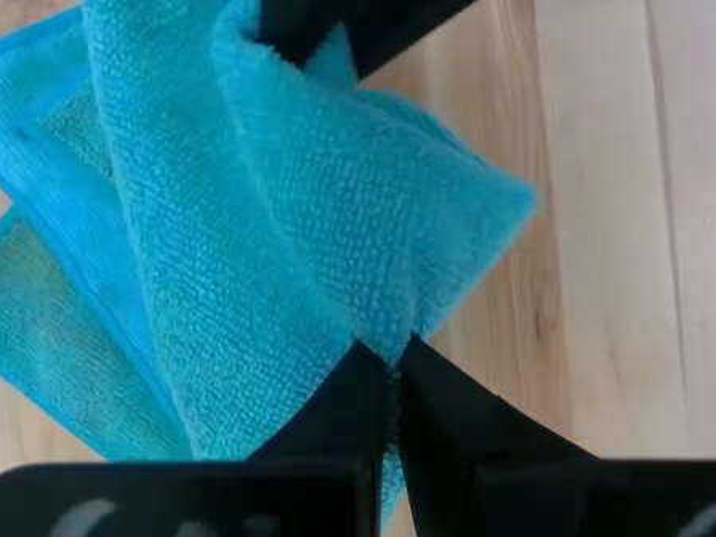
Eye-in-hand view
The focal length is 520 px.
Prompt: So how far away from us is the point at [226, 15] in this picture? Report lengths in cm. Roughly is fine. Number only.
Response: 12

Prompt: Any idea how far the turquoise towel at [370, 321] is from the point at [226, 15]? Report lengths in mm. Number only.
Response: 78

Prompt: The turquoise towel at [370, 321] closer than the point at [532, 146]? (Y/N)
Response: Y

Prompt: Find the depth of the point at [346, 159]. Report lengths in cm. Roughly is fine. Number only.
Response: 10

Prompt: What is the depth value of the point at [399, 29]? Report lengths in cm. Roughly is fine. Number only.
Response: 12

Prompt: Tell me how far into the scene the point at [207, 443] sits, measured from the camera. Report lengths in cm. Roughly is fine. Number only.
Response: 12

